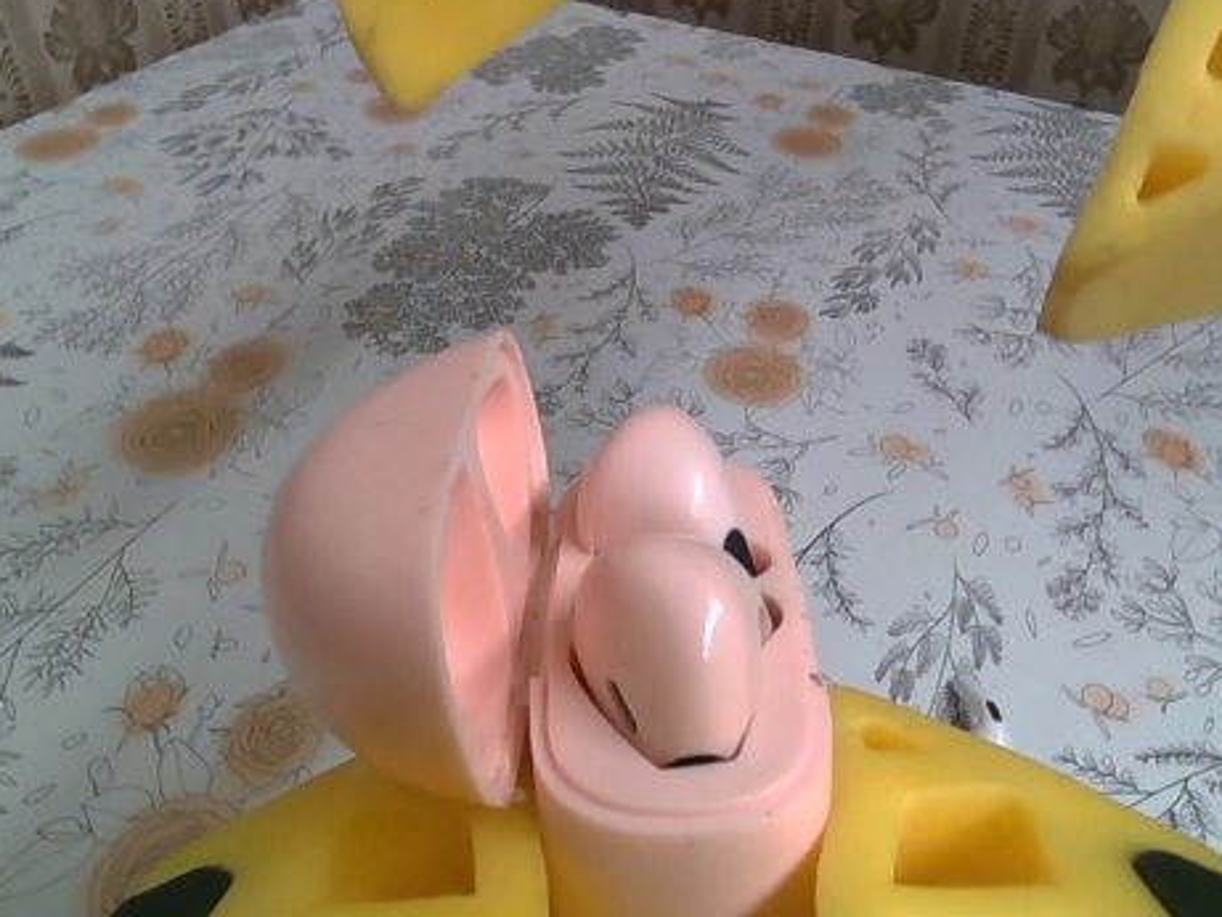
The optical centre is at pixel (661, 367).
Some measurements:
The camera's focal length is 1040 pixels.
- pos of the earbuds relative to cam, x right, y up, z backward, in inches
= (0.0, -0.7, -2.5)
